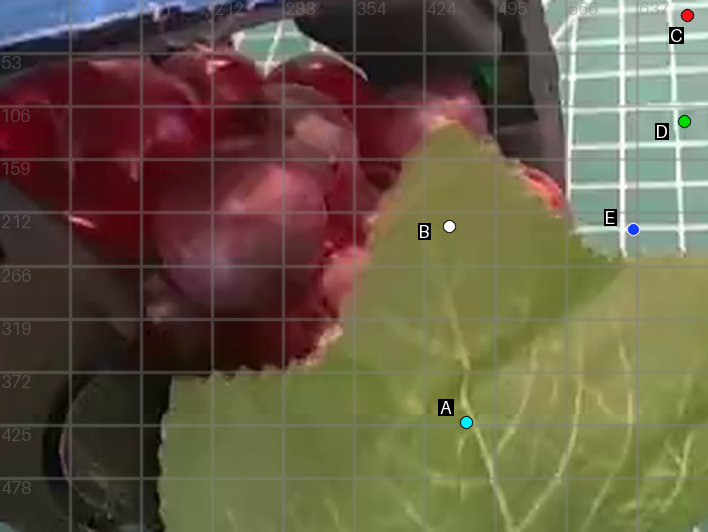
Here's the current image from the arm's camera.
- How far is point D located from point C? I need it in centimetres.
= 3.2
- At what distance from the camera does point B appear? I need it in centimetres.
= 7.8
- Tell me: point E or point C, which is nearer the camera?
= point E
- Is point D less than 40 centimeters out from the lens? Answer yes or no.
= yes
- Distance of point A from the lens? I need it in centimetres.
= 7.9
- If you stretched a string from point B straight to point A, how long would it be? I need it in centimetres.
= 1.6
